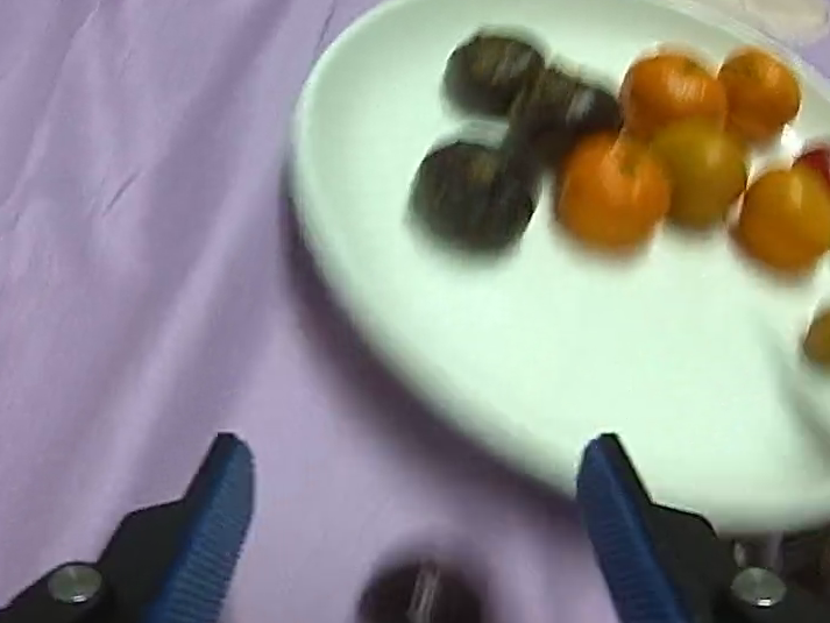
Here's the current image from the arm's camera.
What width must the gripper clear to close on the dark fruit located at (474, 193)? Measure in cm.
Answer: Probably around 3.9 centimetres.
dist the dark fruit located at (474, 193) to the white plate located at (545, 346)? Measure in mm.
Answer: Around 52 millimetres, point to point.
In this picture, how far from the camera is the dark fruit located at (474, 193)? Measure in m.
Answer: Estimated at 0.221 metres.
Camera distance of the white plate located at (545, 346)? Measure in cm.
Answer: 21.2 centimetres, roughly.
